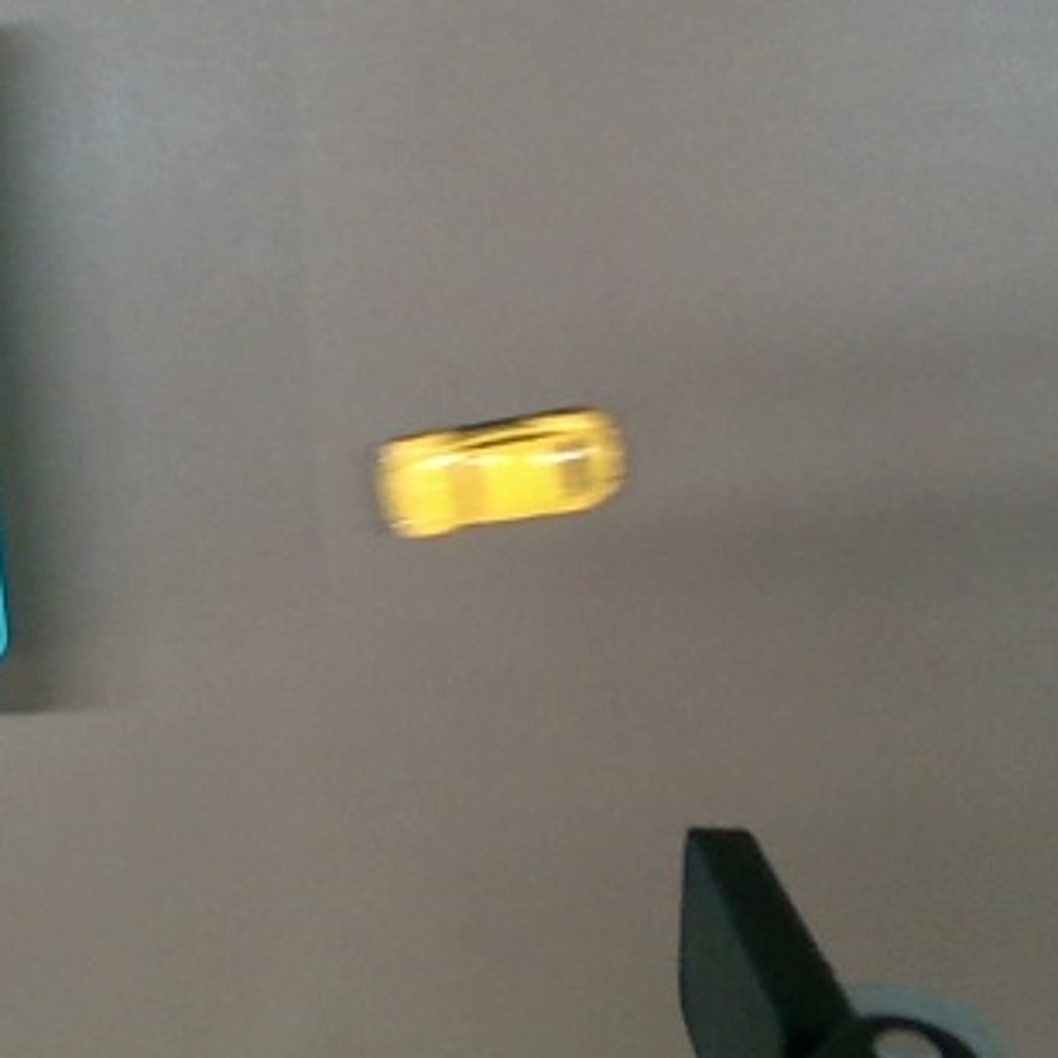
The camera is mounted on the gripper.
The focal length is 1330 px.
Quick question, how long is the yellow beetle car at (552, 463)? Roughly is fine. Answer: It's about 114 mm long.
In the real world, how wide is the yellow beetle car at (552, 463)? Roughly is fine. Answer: I'd say 47 mm.
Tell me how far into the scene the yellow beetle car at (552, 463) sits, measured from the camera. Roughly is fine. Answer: The camera is 619 mm from the yellow beetle car at (552, 463).
